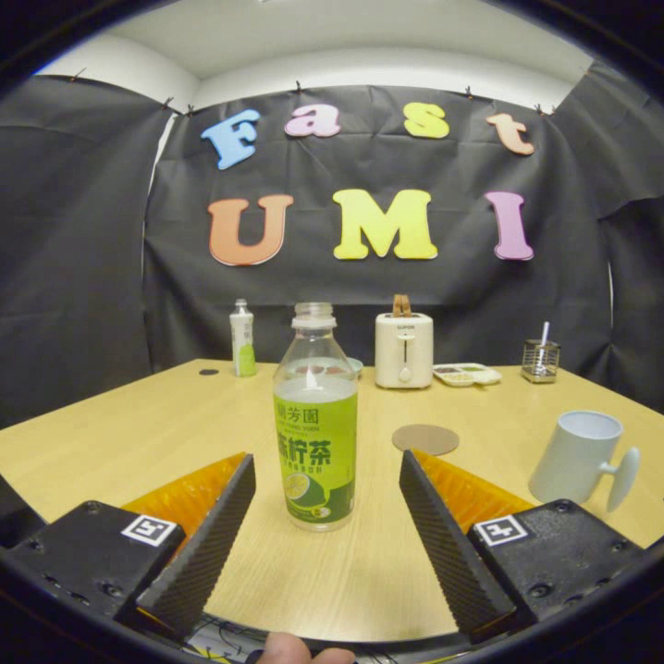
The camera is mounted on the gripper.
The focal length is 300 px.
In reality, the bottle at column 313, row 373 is 5.1 cm wide.
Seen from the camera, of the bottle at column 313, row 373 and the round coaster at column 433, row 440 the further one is the round coaster.
